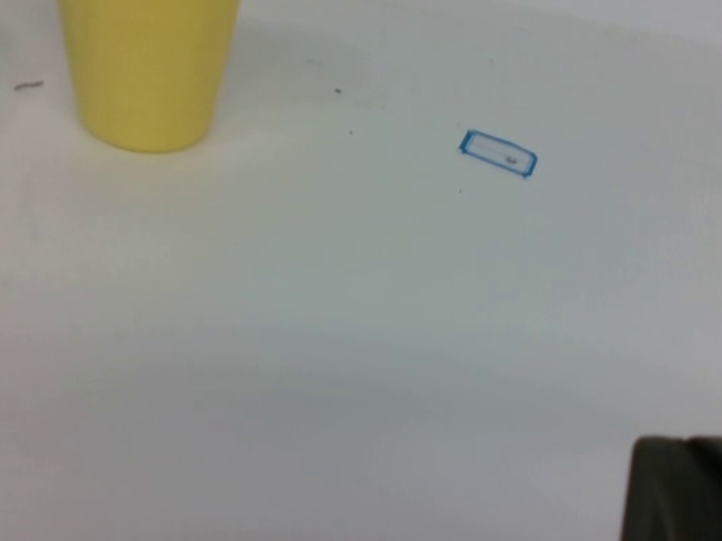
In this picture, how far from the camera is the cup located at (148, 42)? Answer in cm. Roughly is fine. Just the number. 29
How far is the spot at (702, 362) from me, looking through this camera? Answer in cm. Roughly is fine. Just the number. 32
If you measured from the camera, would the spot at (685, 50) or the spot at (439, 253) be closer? spot at (439, 253)
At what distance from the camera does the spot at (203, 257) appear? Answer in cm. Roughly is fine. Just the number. 30
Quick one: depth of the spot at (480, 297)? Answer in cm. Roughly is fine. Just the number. 32
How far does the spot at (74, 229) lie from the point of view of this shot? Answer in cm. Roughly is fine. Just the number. 30
